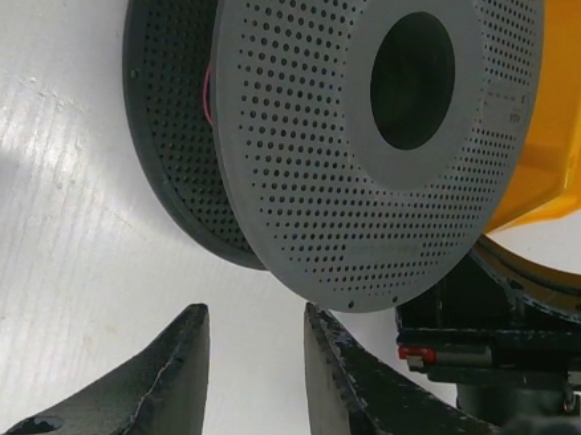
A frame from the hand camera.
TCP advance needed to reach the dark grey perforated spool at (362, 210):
8cm
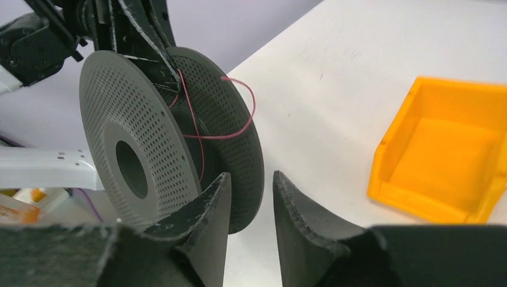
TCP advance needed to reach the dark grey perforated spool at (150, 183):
3cm
